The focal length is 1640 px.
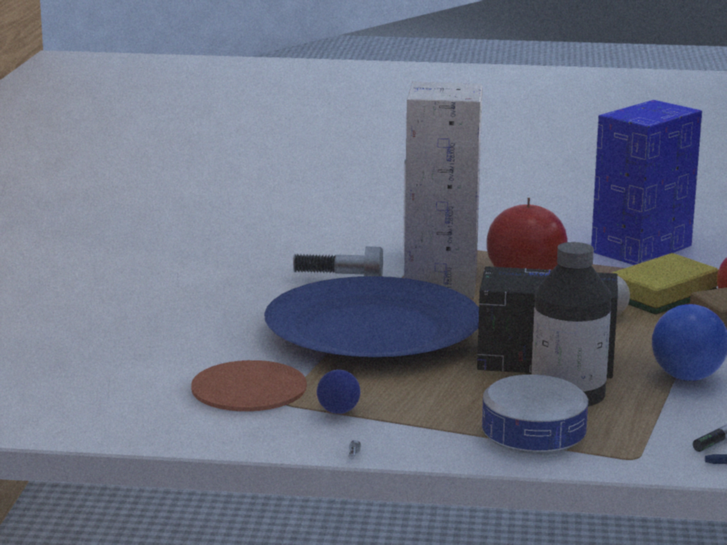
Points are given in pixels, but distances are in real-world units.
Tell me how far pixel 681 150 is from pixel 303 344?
1.649 ft

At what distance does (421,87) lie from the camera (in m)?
1.606

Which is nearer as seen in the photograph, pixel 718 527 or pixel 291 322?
pixel 291 322

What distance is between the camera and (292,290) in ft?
5.218

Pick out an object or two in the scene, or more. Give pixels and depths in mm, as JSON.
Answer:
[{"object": "sponge", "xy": [666, 281], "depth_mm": 1596}, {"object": "bottle", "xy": [573, 322], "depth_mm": 1358}]

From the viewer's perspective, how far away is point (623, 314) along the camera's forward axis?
1.587 meters

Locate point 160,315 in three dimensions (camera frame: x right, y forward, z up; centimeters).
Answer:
(-19.7, 158.4, -4.1)

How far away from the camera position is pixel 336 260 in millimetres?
1658

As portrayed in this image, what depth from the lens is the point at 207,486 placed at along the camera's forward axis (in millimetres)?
1302

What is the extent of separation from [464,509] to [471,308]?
1.135m

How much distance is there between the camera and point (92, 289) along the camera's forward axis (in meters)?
1.648

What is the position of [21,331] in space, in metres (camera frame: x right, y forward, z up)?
(-0.322, 1.544, -0.055)

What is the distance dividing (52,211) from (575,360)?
756mm

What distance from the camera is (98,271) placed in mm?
1698

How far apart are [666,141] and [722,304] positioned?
0.244 m

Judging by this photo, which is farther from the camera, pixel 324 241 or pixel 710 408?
pixel 324 241

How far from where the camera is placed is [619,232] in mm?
1725

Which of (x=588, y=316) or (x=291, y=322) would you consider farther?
(x=291, y=322)
